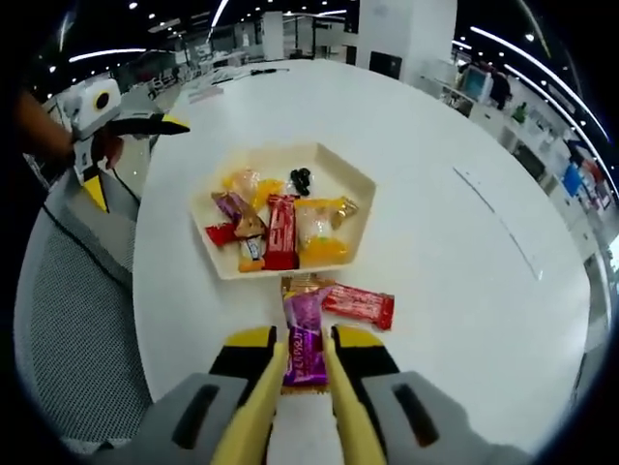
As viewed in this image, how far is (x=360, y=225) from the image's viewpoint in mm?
202

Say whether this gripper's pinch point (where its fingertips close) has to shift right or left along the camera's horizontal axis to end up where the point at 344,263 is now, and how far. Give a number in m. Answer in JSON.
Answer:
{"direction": "right", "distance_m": 0.022}

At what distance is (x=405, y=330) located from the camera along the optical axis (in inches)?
6.47

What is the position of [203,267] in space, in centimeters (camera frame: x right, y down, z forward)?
(-11.2, 3.4, 20.2)

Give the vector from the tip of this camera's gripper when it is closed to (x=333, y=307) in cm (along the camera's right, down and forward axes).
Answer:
(1.2, 0.5, 3.8)

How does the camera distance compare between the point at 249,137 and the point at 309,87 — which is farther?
the point at 309,87

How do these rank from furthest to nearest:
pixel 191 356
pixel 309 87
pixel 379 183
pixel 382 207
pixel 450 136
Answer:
pixel 309 87 > pixel 450 136 > pixel 379 183 > pixel 382 207 > pixel 191 356

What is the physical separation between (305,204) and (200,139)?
33.4 cm

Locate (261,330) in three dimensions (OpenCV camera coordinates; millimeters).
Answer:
(-23, 49, 97)

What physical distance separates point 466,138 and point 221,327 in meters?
0.76

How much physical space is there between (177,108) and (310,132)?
24.73 inches

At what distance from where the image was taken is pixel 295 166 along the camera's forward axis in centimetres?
28.6

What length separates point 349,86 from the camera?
60.4cm

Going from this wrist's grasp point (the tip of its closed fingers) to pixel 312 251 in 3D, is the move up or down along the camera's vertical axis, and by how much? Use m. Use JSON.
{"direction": "up", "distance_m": 0.042}

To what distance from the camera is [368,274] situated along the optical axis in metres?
0.20

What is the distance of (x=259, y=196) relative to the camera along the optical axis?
236mm

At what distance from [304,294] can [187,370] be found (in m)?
0.14

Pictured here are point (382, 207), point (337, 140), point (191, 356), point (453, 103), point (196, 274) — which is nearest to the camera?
point (191, 356)

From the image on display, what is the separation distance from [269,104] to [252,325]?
1.769 ft

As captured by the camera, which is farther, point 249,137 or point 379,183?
point 249,137

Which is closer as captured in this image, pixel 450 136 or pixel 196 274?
pixel 196 274

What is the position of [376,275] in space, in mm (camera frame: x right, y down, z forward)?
(73, 40, 199)

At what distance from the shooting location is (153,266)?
7.85 inches

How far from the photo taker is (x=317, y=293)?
0.483ft

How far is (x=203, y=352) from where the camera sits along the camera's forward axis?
15.2 centimetres

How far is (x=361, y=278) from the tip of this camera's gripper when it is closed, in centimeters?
8.4

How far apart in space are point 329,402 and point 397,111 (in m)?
0.66
